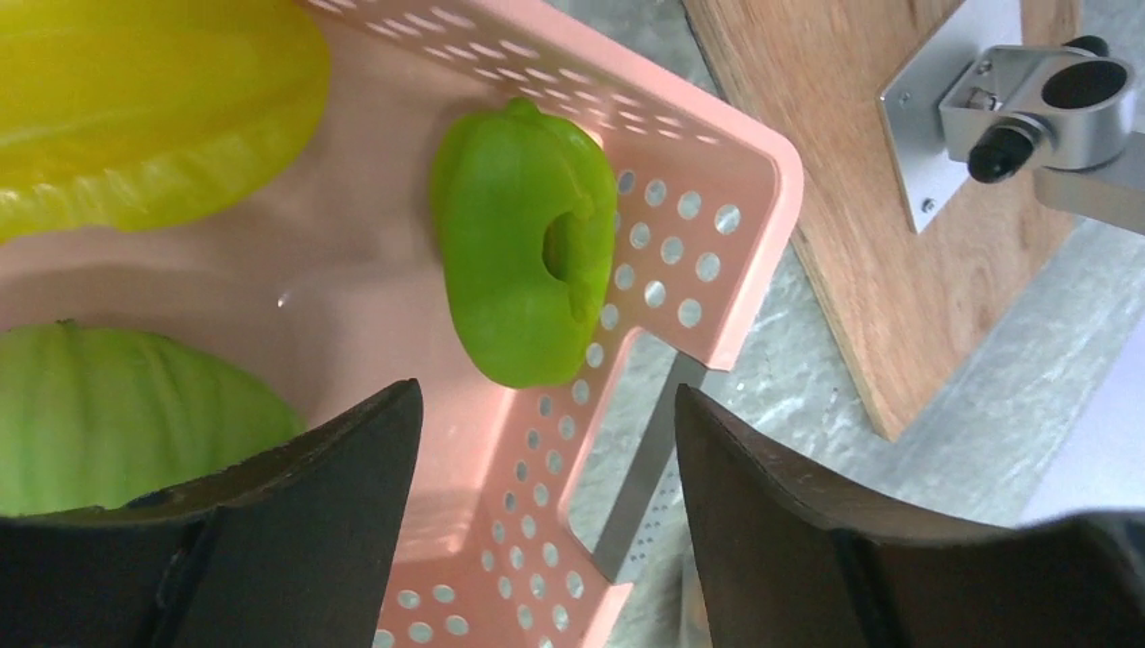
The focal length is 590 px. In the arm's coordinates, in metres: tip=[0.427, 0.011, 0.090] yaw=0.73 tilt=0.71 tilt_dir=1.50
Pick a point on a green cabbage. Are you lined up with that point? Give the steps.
Green cabbage: at (132, 415)
Where the gripper would land if lowered straight down: (482, 338)
Gap right in the picture ~ -0.088 m
Gap up in the picture ~ 0.007 m (measured in the arm's xy plane; from this camera angle, the point appears below the landing spot)
Picture right, in the arm's axes = (cos(yaw), sin(yaw)) = (cos(0.73), sin(0.73)) = (0.745, 0.667)
Picture up, in the arm's axes = (-sin(yaw), cos(yaw)) = (-0.667, 0.745)
Move = gap right * picture right + gap up * picture up = -0.088 * (0.745, 0.667) + 0.007 * (-0.667, 0.745) = (-0.070, -0.053) m
New position = tip + move = (0.427, 0.011) + (-0.070, -0.053) = (0.357, -0.042) m
Distance to move = sqrt((-0.070)**2 + (-0.053)**2) = 0.088 m
Lined up (within 0.02 m)? 0.088 >= 0.02, so no
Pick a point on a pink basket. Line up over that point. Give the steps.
Pink basket: at (292, 284)
Where the gripper would land if lowered straight down: (482, 338)
Gap right in the picture ~ -0.048 m
Gap up in the picture ~ 0.016 m
Picture right, in the arm's axes = (cos(yaw), sin(yaw)) = (cos(0.73), sin(0.73)) = (0.745, 0.667)
Picture up, in the arm's axes = (-sin(yaw), cos(yaw)) = (-0.667, 0.745)
Move = gap right * picture right + gap up * picture up = -0.048 * (0.745, 0.667) + 0.016 * (-0.667, 0.745) = (-0.046, -0.020) m
New position = tip + move = (0.427, 0.011) + (-0.046, -0.020) = (0.381, -0.009) m
Distance to move = sqrt((-0.046)**2 + (-0.020)**2) = 0.050 m
Lined up to begin with (within 0.02 m)? 0.050 >= 0.02, so no
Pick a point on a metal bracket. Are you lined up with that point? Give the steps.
Metal bracket: at (956, 41)
Where the gripper would land if lowered straight down: (482, 338)
Gap right in the picture ~ 0.254 m
Gap up in the picture ~ 0.092 m
Picture right, in the arm's axes = (cos(yaw), sin(yaw)) = (cos(0.73), sin(0.73)) = (0.745, 0.667)
Picture up, in the arm's axes = (-sin(yaw), cos(yaw)) = (-0.667, 0.745)
Move = gap right * picture right + gap up * picture up = 0.254 * (0.745, 0.667) + 0.092 * (-0.667, 0.745) = (0.128, 0.238) m
New position = tip + move = (0.427, 0.011) + (0.128, 0.238) = (0.555, 0.249) m
Distance to move = sqrt(0.128**2 + 0.238**2) = 0.270 m
Lined up (within 0.02 m)? 0.270 >= 0.02, so no
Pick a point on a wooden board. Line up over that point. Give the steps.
Wooden board: at (916, 290)
Where the gripper would land if lowered straight down: (482, 338)
Gap right in the picture ~ 0.297 m
Gap up in the picture ~ -0.046 m (measured in the arm's xy plane; from this camera angle, the point appears above the landing spot)
Picture right, in the arm's axes = (cos(yaw), sin(yaw)) = (cos(0.73), sin(0.73)) = (0.745, 0.667)
Picture up, in the arm's axes = (-sin(yaw), cos(yaw)) = (-0.667, 0.745)
Move = gap right * picture right + gap up * picture up = 0.297 * (0.745, 0.667) + (-0.046) * (-0.667, 0.745) = (0.252, 0.164) m
New position = tip + move = (0.427, 0.011) + (0.252, 0.164) = (0.679, 0.175) m
Distance to move = sqrt(0.252**2 + 0.164**2) = 0.301 m
Lined up to begin with (within 0.02 m)? 0.301 >= 0.02, so no
